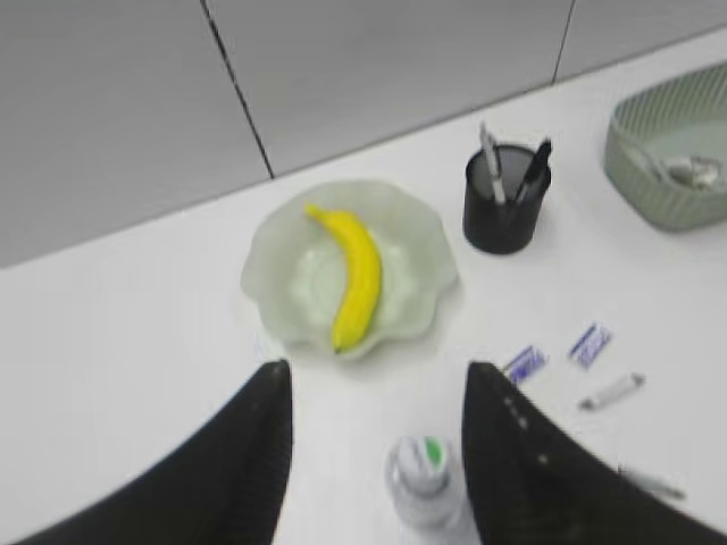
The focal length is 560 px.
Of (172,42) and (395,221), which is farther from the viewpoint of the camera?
(395,221)

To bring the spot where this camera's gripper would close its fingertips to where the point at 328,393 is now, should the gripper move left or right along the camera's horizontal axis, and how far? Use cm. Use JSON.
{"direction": "left", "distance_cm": 3.7}

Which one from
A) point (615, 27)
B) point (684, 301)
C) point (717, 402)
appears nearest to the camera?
point (717, 402)

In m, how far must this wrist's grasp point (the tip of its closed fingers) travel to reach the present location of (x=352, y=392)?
0.44

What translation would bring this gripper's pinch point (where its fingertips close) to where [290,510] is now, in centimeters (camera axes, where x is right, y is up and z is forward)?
(-6.8, -19.4, 38.0)

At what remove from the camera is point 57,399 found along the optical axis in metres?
0.58

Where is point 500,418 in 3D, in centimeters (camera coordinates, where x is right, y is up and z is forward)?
(2.2, -2.7, 9.2)

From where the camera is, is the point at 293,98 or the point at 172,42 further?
the point at 293,98

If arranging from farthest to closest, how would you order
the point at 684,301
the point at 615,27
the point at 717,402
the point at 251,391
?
the point at 615,27
the point at 684,301
the point at 717,402
the point at 251,391

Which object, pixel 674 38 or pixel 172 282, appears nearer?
pixel 172 282

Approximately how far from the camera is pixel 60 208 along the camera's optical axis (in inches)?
24.87

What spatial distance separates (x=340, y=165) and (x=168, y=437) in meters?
0.37

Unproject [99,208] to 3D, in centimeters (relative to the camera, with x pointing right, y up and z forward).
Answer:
(-30.6, 5.0, 65.1)

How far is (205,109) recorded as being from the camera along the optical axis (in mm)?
589

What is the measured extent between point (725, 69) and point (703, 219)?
0.19 meters

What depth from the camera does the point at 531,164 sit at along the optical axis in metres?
0.56

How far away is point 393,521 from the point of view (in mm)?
487

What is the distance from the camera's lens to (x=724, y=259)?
0.58 m

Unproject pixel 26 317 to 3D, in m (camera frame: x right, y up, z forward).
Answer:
(-0.381, -0.074, 0.638)

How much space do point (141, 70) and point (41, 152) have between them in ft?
0.45

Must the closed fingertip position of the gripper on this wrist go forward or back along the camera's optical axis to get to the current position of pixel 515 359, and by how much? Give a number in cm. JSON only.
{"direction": "forward", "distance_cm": 42.2}

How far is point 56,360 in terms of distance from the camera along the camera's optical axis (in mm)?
606

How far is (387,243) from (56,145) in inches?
13.99

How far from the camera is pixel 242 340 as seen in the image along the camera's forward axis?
594mm

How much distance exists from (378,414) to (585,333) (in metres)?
0.22

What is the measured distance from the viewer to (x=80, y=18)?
0.47 metres

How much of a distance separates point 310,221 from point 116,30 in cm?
26.1
